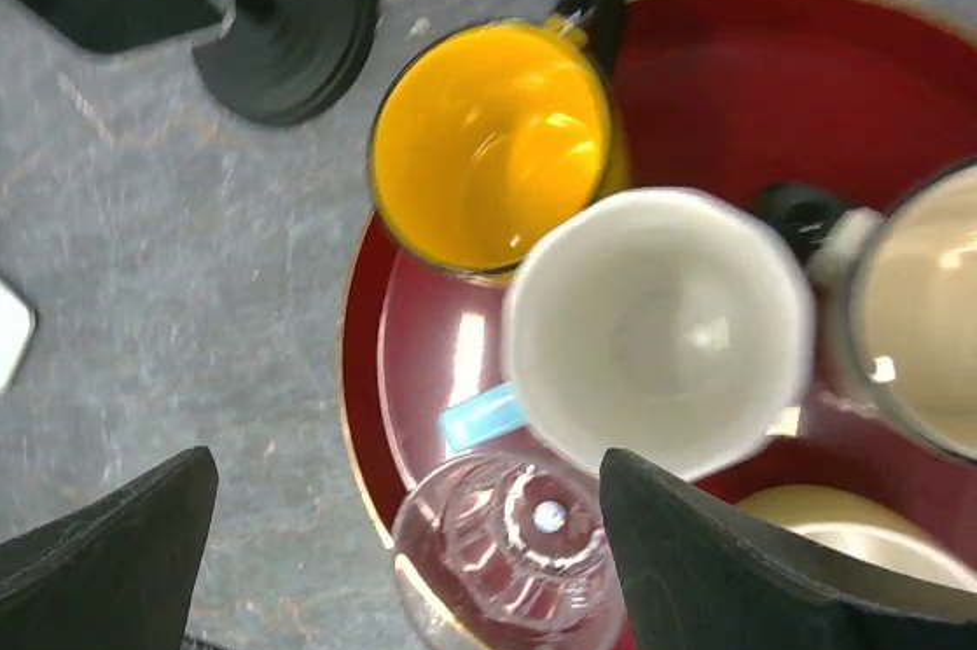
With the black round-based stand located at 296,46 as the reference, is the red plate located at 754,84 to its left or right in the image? Right.
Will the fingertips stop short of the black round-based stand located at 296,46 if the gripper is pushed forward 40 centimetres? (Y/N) N.
